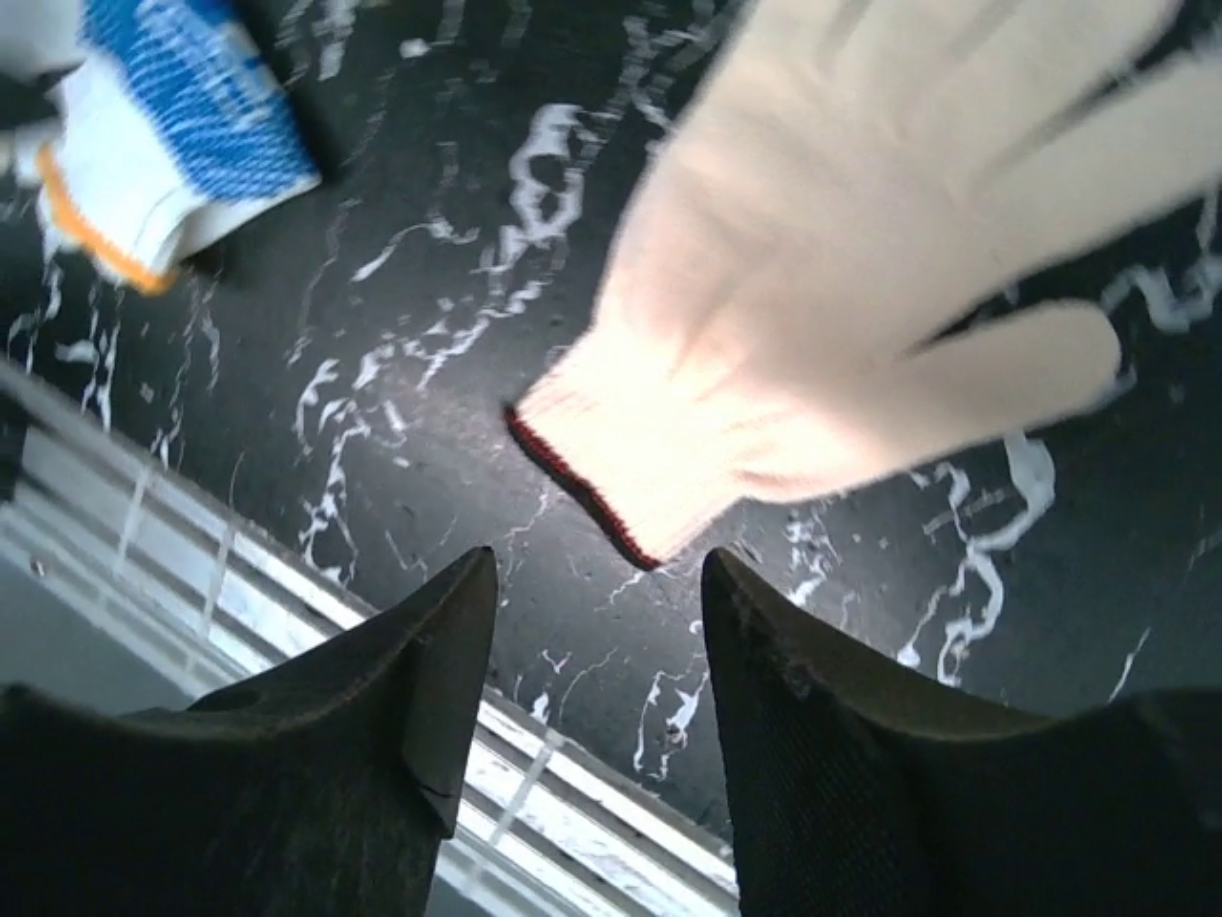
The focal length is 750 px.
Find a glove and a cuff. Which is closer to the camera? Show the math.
Glove: at (875, 163), depth: about 20.8 cm
Cuff: at (608, 428), depth: about 24.6 cm
Comparison: 20.8 < 24.6
Closer: glove
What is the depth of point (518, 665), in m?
0.288
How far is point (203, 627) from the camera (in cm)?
33.3
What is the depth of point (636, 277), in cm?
23.6
